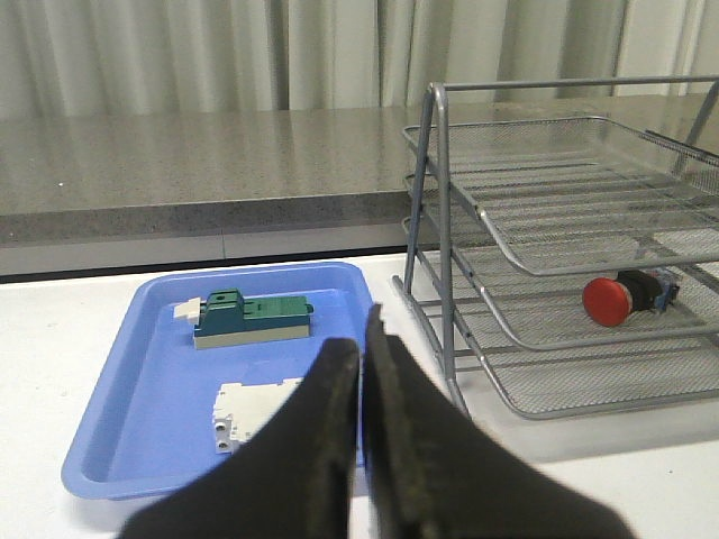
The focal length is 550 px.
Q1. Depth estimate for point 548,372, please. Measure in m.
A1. 0.519 m

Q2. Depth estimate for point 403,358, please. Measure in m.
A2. 0.102 m

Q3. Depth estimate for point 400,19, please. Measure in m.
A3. 1.202 m

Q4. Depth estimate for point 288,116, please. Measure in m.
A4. 1.203 m

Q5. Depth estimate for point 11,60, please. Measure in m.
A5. 1.146 m

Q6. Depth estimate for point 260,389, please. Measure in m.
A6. 0.458 m

